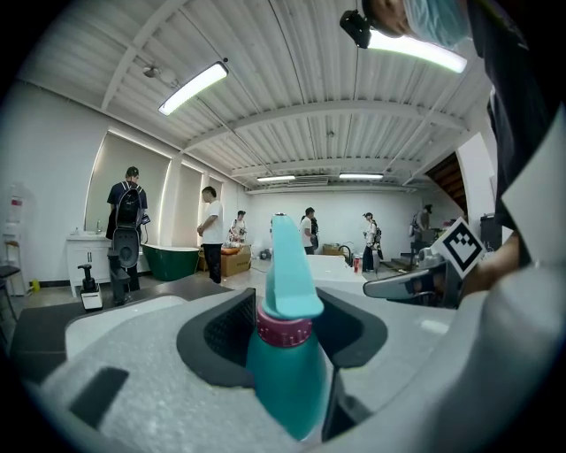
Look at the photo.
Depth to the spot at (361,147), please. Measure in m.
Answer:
2.547 metres
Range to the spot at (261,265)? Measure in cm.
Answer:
375.7 centimetres
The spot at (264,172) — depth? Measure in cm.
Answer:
378.8 centimetres
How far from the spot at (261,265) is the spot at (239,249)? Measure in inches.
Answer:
41.0 inches
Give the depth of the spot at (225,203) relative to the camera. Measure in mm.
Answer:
4309 millimetres
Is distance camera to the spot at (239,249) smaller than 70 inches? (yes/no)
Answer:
no
